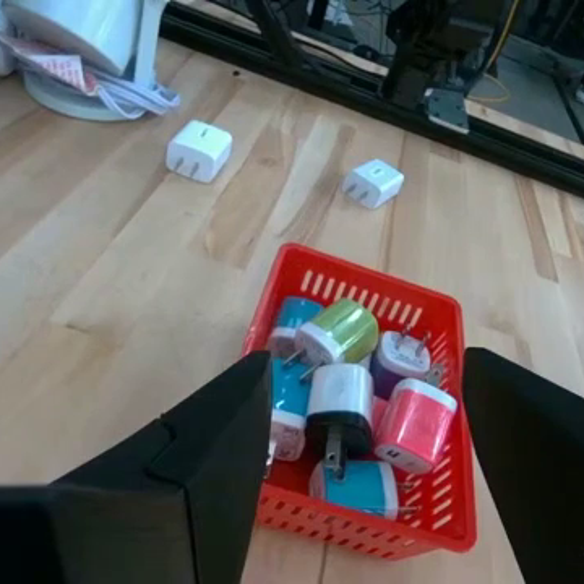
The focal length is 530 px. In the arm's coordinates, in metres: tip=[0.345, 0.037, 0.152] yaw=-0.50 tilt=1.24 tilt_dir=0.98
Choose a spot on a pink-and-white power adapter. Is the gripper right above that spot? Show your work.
Pink-and-white power adapter: pixel (420, 411)
Spot straight below the gripper: below the image
Error right in the image ~ 0.061 m
Error up in the image ~ 0.080 m
Image right, in the arm's axes = (cos(yaw), sin(yaw)) = (cos(-0.50), sin(-0.50)) = (0.878, -0.479)
Image up, in the arm's axes = (-sin(yaw), cos(yaw)) = (0.479, 0.878)
Move = error right * image right + error up * image up = 0.061 * (0.878, -0.479) + 0.080 * (0.479, 0.878) = (0.092, 0.041) m
Goal = tip + move = (0.345, 0.037) + (0.092, 0.041) = (0.437, 0.078) m
Distance to move = sqrt(0.092**2 + 0.041**2) = 0.101 m
Lined up (within 0.02 m)? 0.101 >= 0.02, so no
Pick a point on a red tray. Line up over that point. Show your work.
Red tray: pixel (312, 274)
Spot straight below the gripper: below the image
Error right in the image ~ 0.008 m
Error up in the image ~ 0.172 m
Image right, in the arm's axes = (cos(yaw), sin(yaw)) = (cos(-0.50), sin(-0.50)) = (0.878, -0.479)
Image up, in the arm's axes = (-sin(yaw), cos(yaw)) = (0.479, 0.878)
Move = error right * image right + error up * image up = 0.008 * (0.878, -0.479) + 0.172 * (0.479, 0.878) = (0.089, 0.147) m
Goal = tip + move = (0.345, 0.037) + (0.089, 0.147) = (0.434, 0.184) m
Distance to move = sqrt(0.089**2 + 0.147**2) = 0.172 m
Lined up already (within 0.02 m)? 0.172 >= 0.02, so no
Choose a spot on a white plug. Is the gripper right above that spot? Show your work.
White plug: pixel (200, 145)
Spot straight below the gripper: below the image
Error right in the image ~ -0.084 m
Error up in the image ~ 0.317 m
Image right, in the arm's axes = (cos(yaw), sin(yaw)) = (cos(-0.50), sin(-0.50)) = (0.878, -0.479)
Image up, in the arm's axes = (-sin(yaw), cos(yaw)) = (0.479, 0.878)
Move = error right * image right + error up * image up = -0.084 * (0.878, -0.479) + 0.317 * (0.479, 0.878) = (0.078, 0.319) m
Goal = tip + move = (0.345, 0.037) + (0.078, 0.319) = (0.423, 0.356) m
Distance to move = sqrt(0.078**2 + 0.319**2) = 0.328 m
Lined up (within 0.02 m)? 0.328 >= 0.02, so no
